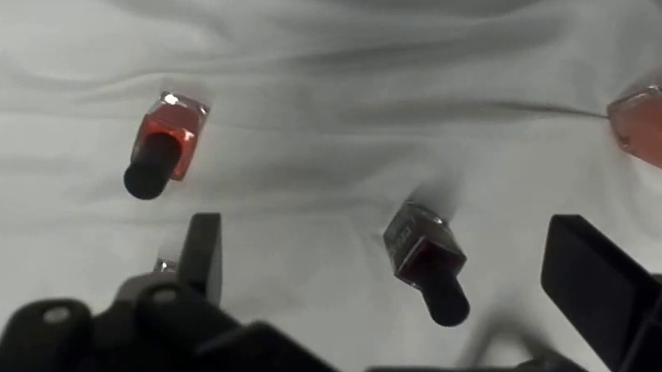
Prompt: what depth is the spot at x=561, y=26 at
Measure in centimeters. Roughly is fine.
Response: 31 cm

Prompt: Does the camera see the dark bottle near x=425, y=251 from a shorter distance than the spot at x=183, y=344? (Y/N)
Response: N

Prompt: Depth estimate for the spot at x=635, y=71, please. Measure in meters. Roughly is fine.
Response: 0.32 m

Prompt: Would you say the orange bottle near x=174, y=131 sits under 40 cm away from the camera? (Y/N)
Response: Y

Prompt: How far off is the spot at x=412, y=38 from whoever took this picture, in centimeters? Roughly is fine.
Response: 30 cm

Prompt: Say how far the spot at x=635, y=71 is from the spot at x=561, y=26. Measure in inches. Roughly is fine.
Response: 2 in

